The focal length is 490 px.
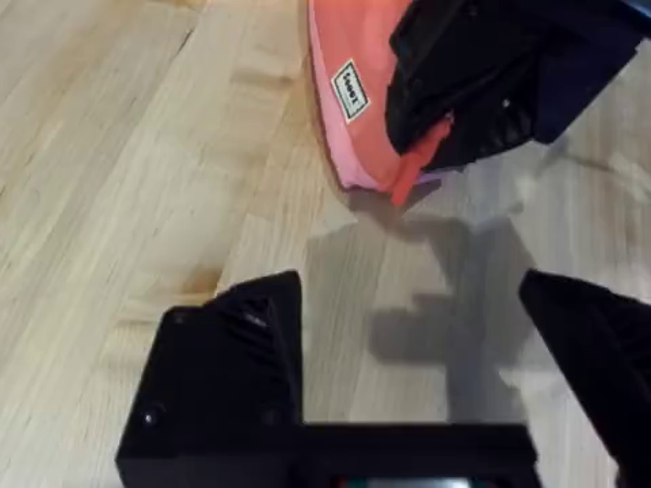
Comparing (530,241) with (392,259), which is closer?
(392,259)

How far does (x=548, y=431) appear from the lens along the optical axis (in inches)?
10.78

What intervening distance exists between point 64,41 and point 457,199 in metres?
0.308

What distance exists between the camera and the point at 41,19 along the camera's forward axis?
1.198 ft

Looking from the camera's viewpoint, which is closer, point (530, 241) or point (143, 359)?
point (143, 359)

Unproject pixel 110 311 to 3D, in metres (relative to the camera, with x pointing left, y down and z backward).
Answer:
(0.121, 0.038, -0.271)

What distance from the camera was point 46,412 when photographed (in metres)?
0.242

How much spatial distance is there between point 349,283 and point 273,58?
191mm

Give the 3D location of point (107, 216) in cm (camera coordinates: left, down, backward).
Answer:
(13.4, -1.7, -29.8)

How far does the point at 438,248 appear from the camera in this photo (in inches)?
12.56

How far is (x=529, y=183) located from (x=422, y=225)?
9.0 cm

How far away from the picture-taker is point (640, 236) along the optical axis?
34.6 centimetres

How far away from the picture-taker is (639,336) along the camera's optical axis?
16.9cm

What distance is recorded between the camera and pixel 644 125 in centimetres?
39.7

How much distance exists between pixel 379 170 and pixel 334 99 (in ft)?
0.202

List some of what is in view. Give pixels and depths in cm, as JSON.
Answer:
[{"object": "pink bag", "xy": [347, 73], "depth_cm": 32.1}, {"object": "wooden table", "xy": [34, 178], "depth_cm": 30.3}]

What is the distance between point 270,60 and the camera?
1.235 ft

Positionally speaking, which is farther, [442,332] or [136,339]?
[442,332]
